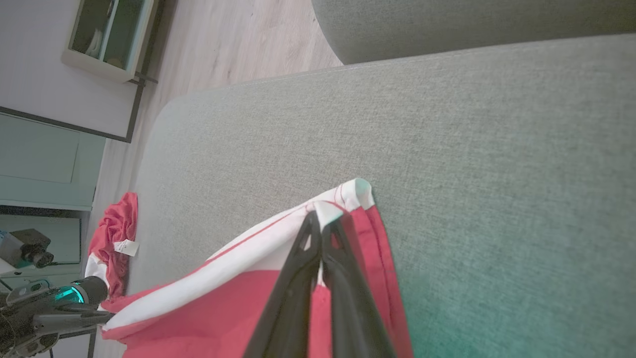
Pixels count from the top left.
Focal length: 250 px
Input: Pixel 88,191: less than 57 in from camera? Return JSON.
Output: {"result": false}
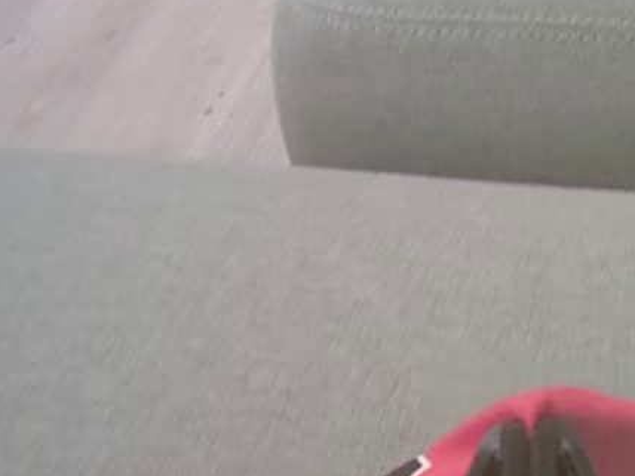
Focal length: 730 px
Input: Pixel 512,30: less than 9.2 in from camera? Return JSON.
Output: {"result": false}
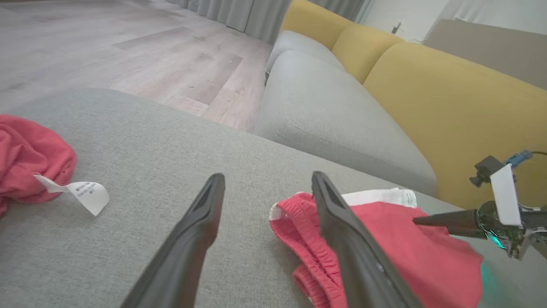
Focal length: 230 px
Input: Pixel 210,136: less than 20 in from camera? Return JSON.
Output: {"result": true}
